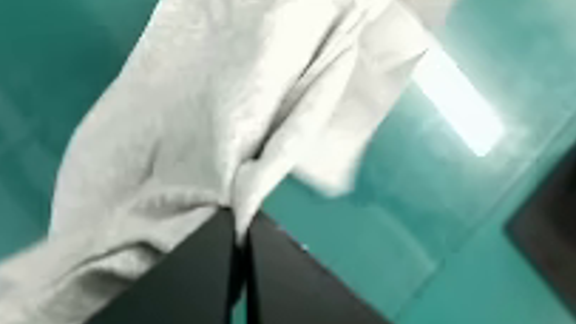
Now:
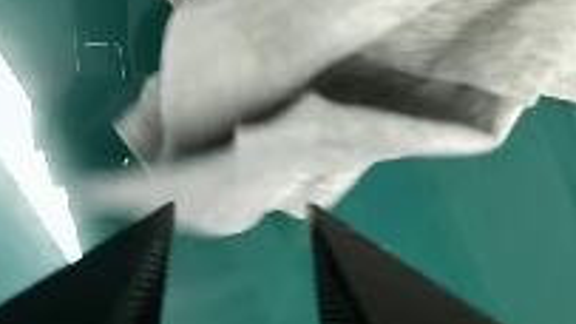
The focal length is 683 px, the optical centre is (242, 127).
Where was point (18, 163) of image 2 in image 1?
out of view
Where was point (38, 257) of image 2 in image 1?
out of view
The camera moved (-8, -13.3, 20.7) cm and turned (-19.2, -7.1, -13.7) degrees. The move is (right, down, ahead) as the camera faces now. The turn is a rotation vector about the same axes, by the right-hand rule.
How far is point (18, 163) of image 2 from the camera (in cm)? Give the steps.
Same point in image 1: out of view, so can't triangulate
Depth by eye ≈ 25.7 cm
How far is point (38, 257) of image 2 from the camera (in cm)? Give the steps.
Same point in image 1: out of view, so can't triangulate
Depth by eye ≈ 26.3 cm
